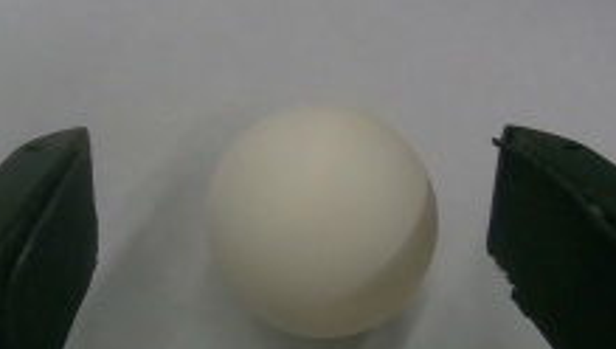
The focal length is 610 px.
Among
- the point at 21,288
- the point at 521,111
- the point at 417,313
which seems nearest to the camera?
the point at 21,288

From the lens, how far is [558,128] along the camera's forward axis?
6.38 inches

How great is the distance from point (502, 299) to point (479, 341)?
0.036 ft

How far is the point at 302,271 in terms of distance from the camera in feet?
0.313

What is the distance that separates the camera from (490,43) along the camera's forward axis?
0.568 ft

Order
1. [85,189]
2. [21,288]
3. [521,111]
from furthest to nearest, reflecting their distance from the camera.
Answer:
1. [521,111]
2. [85,189]
3. [21,288]

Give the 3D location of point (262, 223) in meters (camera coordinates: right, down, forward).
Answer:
(-0.007, 0.008, 0.095)

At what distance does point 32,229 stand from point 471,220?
0.324ft

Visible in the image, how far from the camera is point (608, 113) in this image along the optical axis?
0.554ft

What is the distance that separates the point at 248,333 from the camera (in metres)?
0.116

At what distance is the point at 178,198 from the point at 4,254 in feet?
0.213

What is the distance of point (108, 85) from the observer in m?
0.136

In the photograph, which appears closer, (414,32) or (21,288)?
(21,288)

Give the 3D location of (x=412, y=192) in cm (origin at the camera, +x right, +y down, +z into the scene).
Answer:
(1.6, 0.3, 10.1)

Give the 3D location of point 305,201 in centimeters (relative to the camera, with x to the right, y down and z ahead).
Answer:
(-0.1, 0.4, 9.4)

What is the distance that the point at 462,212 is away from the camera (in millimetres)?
141

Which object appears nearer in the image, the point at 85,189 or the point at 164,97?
the point at 85,189

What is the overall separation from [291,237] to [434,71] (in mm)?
85

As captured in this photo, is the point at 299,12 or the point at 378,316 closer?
the point at 378,316

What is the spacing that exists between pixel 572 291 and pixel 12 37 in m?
0.126

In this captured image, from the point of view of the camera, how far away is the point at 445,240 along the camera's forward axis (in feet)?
0.448

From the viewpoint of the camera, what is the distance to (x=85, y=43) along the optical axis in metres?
0.141

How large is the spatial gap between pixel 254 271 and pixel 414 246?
2.6cm
